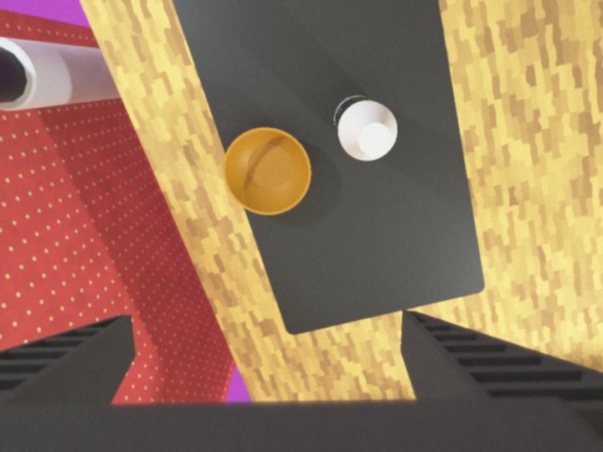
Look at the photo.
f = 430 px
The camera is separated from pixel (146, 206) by 102.2 centimeters.
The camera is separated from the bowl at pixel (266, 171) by 59.2 centimeters.
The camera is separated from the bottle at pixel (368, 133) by 39.3 centimeters.
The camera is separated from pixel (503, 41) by 53.2 centimeters.
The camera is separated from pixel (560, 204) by 59.9 centimeters.
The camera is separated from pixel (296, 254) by 63.7 centimeters.
